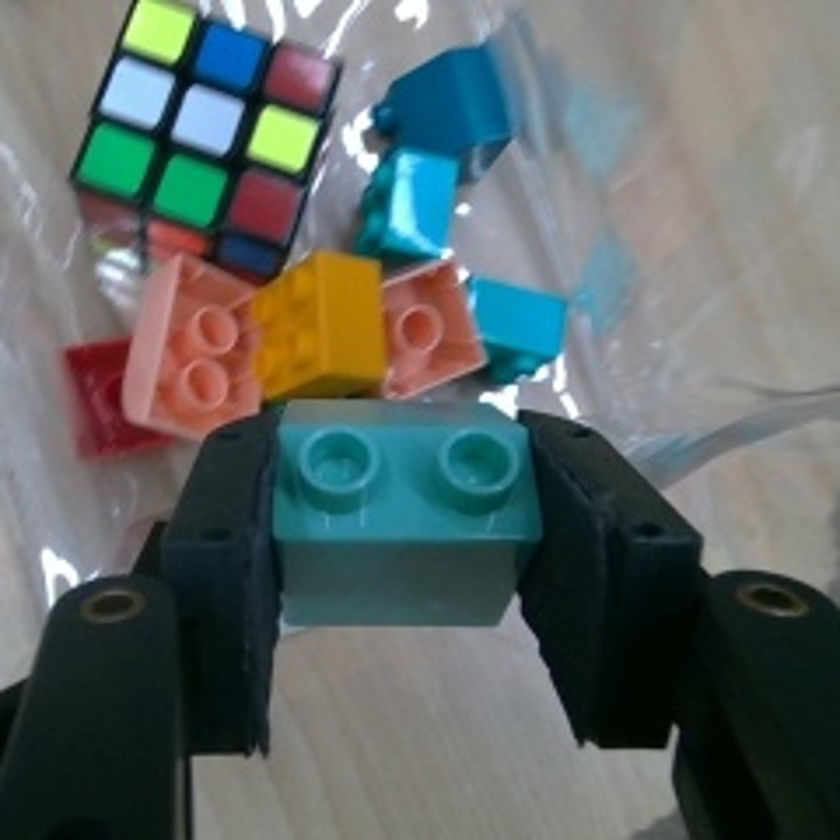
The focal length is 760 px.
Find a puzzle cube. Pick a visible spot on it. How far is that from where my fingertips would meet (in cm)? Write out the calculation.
Where the fingertips would meet: pixel (395, 478), depth ≈ 11.2 cm
Puzzle cube: pixel (201, 134), depth ≈ 18.7 cm
Ahead = object depth − fingertip depth = 18.7 − 11.2 = 7.5 cm
Right of the fingertips ≈ -4.2 cm
Down from the fingertips ≈ -7.9 cm
Straight-line distance = √(ahead² + right² + down²) = √(7.5² + (-4.2)² + (-7.9)²) = 11.7 cm
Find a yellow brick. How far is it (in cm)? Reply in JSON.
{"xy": [320, 327], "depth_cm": 18.4}
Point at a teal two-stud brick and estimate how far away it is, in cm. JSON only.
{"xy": [400, 509], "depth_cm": 9.0}
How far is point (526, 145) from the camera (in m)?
0.267
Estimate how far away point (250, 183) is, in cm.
18.8
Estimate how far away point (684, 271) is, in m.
0.273
